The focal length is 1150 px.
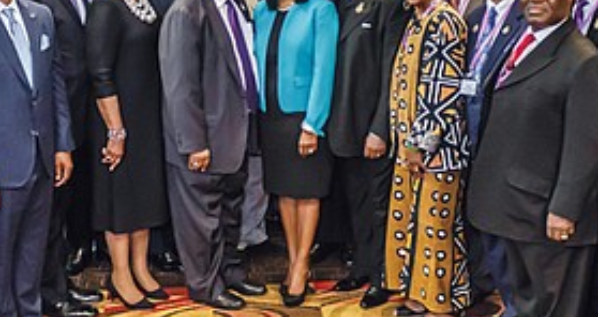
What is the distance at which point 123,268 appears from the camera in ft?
18.1

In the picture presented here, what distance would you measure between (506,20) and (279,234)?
2.45 meters

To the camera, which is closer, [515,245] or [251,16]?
[515,245]

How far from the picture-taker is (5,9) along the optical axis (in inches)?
176

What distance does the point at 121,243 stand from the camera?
18.0 feet

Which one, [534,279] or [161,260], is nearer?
[534,279]

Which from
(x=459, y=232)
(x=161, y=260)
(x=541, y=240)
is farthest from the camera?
(x=161, y=260)

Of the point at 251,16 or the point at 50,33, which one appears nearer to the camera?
the point at 50,33

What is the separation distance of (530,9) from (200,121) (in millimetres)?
1745

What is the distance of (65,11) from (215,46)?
726mm

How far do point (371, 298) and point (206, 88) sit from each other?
4.16ft

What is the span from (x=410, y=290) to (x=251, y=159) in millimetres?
1440

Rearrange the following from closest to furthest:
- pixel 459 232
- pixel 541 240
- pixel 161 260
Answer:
pixel 541 240 < pixel 459 232 < pixel 161 260

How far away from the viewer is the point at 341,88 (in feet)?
17.3

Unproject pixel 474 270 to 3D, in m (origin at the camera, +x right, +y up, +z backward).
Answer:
(0.83, -0.53, -5.42)

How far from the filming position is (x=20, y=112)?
176 inches

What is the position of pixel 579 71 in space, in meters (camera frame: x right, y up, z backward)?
(0.97, 0.30, -3.95)

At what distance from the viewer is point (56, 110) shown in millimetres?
4863

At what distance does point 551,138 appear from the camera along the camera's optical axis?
409cm

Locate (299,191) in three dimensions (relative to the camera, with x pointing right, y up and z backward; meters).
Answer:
(0.00, -0.16, -5.44)

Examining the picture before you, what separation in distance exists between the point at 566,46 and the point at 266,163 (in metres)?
1.87

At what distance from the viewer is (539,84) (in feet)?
13.3

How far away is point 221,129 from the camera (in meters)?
5.25
